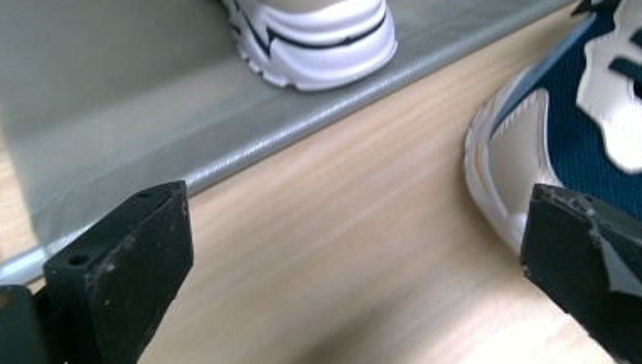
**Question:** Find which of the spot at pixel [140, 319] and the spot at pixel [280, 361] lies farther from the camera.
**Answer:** The spot at pixel [280, 361].

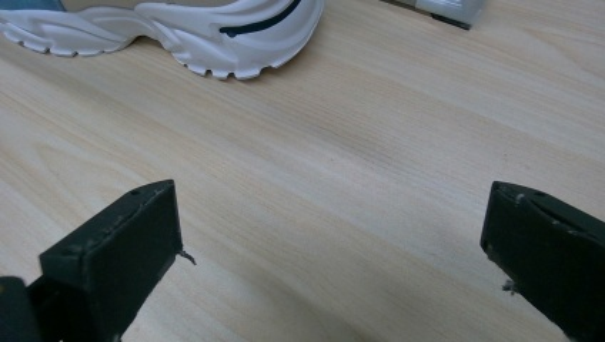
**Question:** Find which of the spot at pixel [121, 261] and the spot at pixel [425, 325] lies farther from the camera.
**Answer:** The spot at pixel [425, 325].

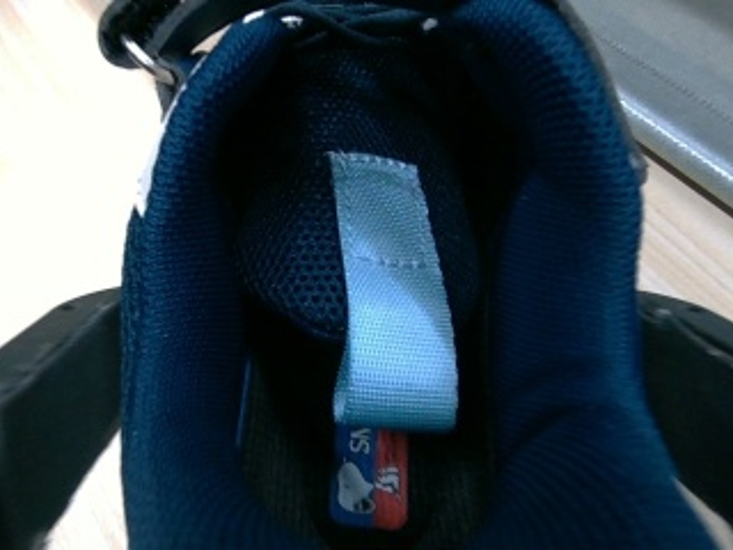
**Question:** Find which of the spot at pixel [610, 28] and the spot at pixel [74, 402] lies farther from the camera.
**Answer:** The spot at pixel [610, 28].

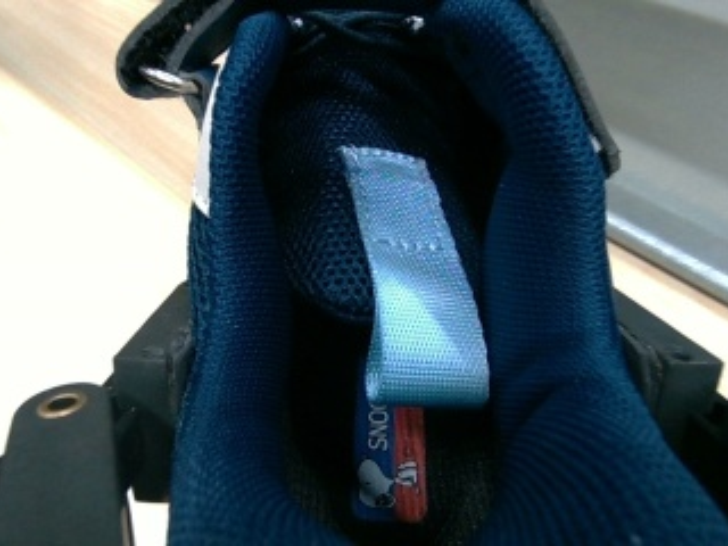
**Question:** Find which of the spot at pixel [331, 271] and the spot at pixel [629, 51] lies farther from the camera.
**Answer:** The spot at pixel [629, 51].

